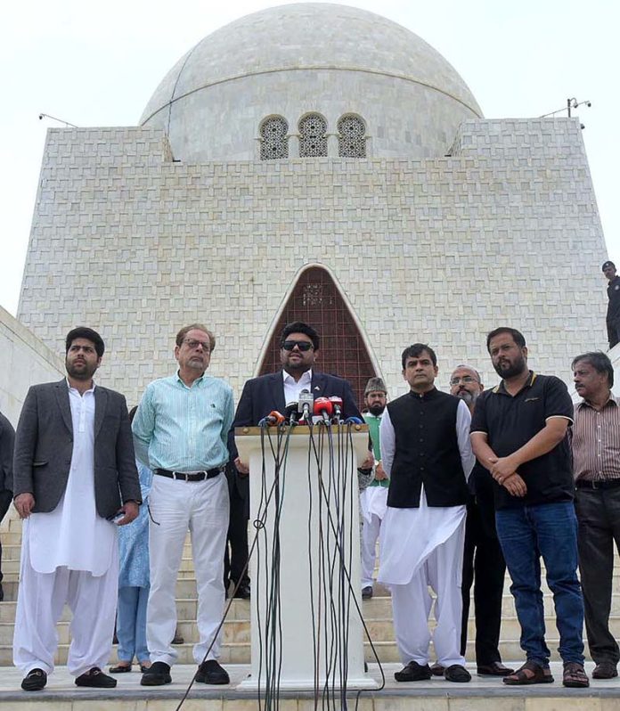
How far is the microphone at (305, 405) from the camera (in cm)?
306.1
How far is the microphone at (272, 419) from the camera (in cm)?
300.4
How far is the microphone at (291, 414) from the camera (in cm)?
311.5
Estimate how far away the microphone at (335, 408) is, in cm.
311.3
